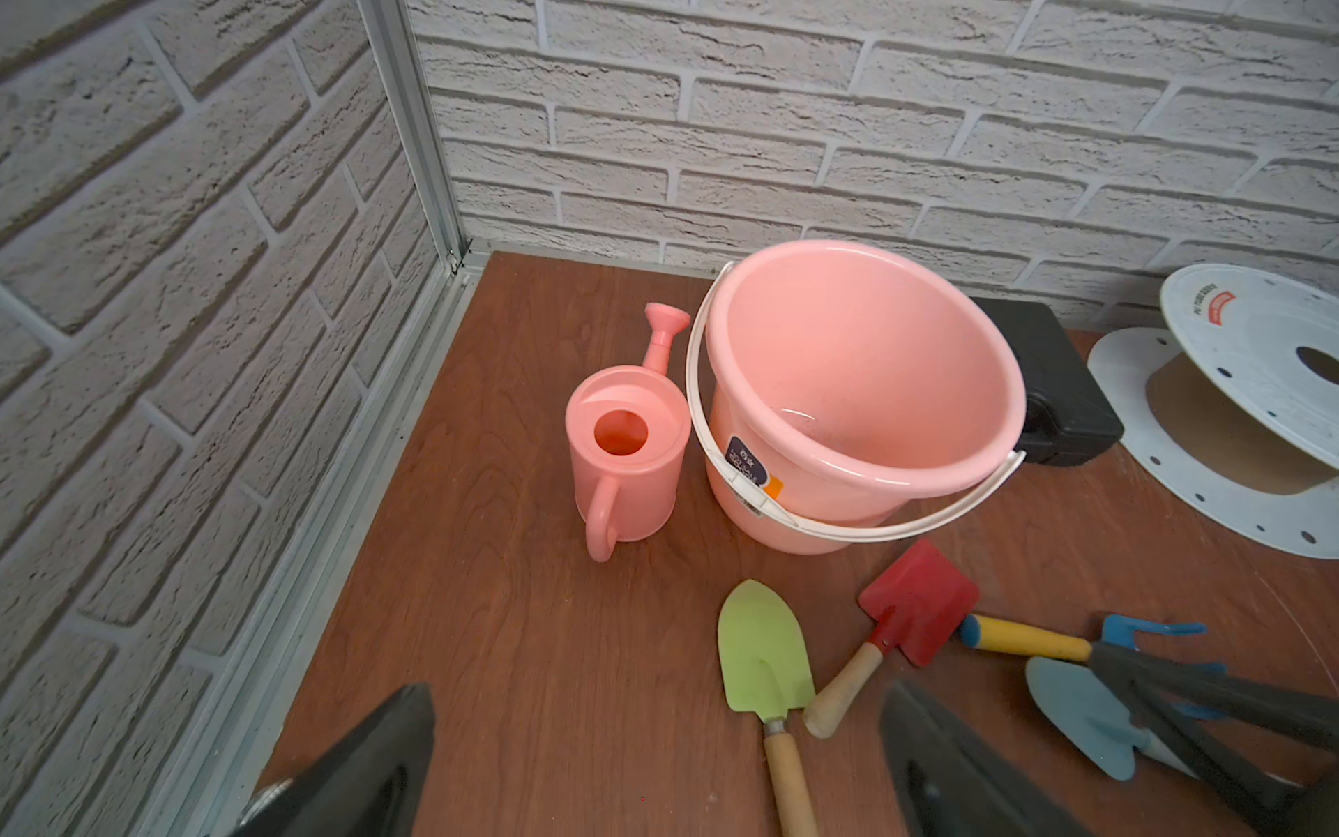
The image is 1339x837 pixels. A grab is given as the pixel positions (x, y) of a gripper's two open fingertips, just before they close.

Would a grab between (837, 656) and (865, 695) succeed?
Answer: Yes

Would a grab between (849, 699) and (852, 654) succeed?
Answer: No

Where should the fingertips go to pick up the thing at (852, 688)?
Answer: [[835, 651], [870, 697]]

